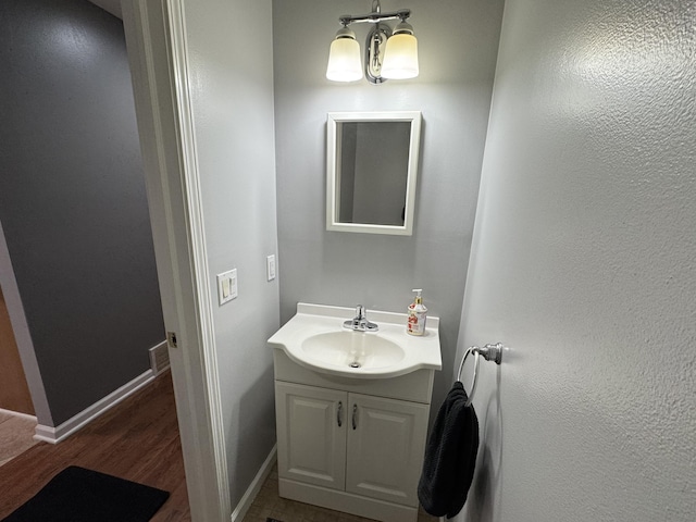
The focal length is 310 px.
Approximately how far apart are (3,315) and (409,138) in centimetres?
242

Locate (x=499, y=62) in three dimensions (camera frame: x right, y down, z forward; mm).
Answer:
(592, -775, 1218)

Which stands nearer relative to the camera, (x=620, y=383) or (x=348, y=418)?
(x=620, y=383)

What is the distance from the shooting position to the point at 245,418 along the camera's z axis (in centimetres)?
144

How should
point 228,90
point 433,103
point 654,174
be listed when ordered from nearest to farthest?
point 654,174 < point 228,90 < point 433,103

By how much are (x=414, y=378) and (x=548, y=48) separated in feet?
3.64

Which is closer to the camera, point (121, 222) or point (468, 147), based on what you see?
point (468, 147)

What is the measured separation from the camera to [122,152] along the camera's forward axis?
6.68 feet

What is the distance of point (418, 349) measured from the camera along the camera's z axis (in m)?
1.35

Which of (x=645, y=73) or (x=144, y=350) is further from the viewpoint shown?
(x=144, y=350)

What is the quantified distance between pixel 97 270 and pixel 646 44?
2488 millimetres

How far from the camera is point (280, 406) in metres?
1.40

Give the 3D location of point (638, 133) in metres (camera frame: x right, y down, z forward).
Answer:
(0.32, -0.14, 0.34)

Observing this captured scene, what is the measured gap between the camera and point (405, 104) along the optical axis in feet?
4.54

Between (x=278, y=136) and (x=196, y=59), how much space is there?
55 cm

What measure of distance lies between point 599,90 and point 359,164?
1109 millimetres

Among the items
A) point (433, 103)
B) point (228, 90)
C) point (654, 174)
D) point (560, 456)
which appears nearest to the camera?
point (654, 174)

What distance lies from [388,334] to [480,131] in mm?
1000

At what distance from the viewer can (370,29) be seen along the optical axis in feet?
4.38

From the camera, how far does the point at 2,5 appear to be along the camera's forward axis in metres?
1.42

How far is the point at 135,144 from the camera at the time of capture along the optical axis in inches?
83.0

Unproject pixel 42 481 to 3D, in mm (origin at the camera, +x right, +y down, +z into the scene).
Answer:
(-1535, 1108, 1570)

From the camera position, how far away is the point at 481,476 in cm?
88
